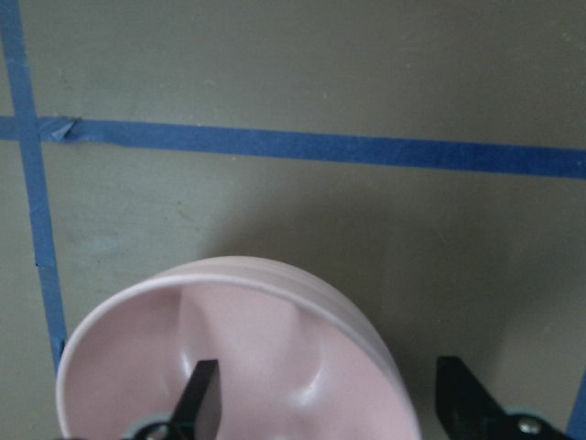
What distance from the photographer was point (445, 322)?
0.166 meters

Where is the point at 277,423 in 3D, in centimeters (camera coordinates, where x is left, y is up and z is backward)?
(0.7, -9.1, -19.0)

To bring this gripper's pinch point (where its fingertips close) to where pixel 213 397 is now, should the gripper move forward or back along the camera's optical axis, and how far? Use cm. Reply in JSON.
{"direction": "back", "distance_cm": 2.2}

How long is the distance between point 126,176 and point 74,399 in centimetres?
8.3

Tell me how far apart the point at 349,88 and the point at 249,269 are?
0.229 ft

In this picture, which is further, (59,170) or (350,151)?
(59,170)

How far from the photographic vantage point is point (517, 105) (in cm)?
13.8

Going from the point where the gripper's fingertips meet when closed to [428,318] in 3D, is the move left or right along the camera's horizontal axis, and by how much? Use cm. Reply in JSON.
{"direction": "right", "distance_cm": 4.0}

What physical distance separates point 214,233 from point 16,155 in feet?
0.293

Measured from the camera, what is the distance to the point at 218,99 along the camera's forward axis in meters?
0.154

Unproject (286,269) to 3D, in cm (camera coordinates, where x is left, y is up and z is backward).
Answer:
(0.3, -1.7, -15.3)

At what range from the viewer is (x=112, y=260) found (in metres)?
0.184

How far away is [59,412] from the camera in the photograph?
5.33 inches

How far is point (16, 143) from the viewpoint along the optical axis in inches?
6.86

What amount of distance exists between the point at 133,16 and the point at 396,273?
13.4 cm

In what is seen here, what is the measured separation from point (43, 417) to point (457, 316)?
21.5 cm

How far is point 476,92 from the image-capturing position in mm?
139

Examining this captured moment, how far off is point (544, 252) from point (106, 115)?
170mm

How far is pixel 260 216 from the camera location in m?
0.165

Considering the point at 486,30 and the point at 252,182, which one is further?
the point at 252,182

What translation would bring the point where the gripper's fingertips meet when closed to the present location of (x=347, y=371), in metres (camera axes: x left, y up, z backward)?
(-0.009, -0.001, -0.006)

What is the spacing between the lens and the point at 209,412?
0.131 m

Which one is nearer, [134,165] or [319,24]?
[319,24]

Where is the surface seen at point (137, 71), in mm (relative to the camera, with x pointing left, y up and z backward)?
(57, 55, -156)

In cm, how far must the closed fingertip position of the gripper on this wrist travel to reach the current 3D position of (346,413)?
2.1
